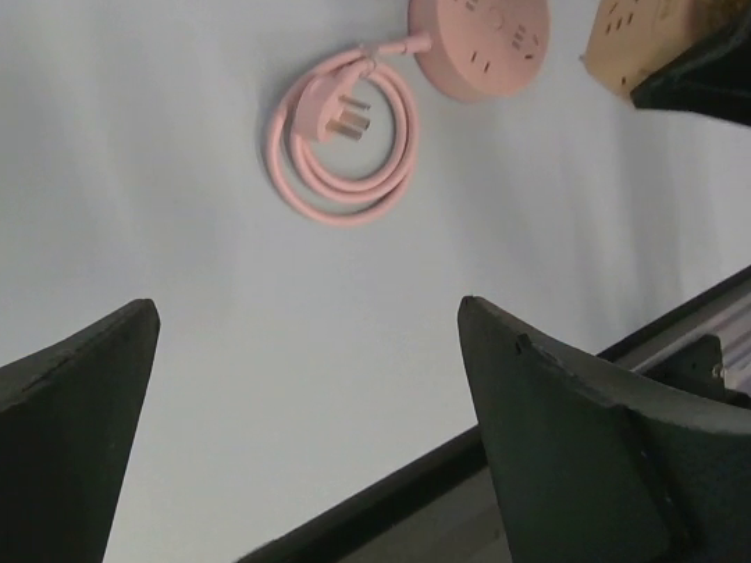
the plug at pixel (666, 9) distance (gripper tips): 0.246 m
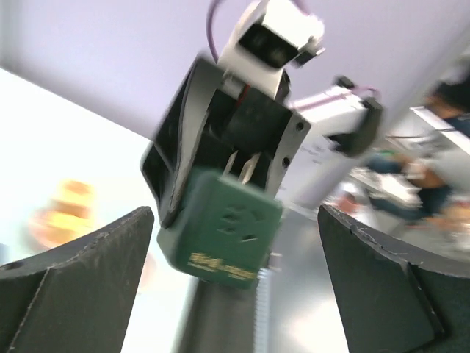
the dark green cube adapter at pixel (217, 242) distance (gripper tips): 0.023 m
